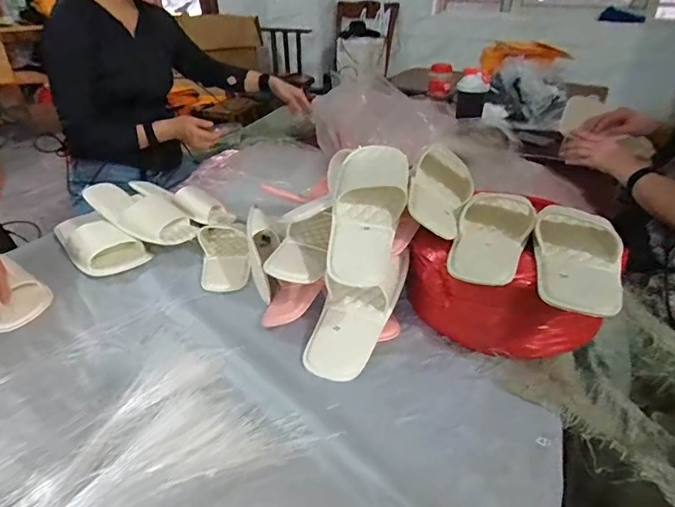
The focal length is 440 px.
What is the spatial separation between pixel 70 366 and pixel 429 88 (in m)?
1.74

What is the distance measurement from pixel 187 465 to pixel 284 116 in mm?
1248

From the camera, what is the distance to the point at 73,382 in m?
0.54

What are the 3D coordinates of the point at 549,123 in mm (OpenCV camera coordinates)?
(690, -422, 1428)

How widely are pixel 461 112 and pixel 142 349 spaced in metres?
1.67

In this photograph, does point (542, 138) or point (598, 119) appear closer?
point (598, 119)

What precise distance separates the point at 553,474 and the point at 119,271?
712mm

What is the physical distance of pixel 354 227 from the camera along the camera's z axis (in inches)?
24.38

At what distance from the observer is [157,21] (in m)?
1.22

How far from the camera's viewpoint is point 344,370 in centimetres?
56.4

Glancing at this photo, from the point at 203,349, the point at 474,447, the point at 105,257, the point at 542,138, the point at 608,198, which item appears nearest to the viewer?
the point at 474,447

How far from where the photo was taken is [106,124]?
1110 millimetres

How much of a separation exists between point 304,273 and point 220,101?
1.15 m

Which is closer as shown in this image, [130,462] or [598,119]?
[130,462]

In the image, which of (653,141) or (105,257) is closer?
(105,257)

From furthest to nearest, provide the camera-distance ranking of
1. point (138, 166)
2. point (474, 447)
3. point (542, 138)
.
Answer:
point (542, 138), point (138, 166), point (474, 447)

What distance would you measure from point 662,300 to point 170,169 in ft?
4.24

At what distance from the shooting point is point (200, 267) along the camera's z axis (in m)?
0.77

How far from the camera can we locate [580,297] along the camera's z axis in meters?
0.49

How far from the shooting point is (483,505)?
1.428ft

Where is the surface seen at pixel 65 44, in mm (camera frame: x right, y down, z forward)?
(-648, -498, 1047)

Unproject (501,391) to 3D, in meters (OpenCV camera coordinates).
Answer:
(0.204, 0.171, 0.546)

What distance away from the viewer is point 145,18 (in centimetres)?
118.0
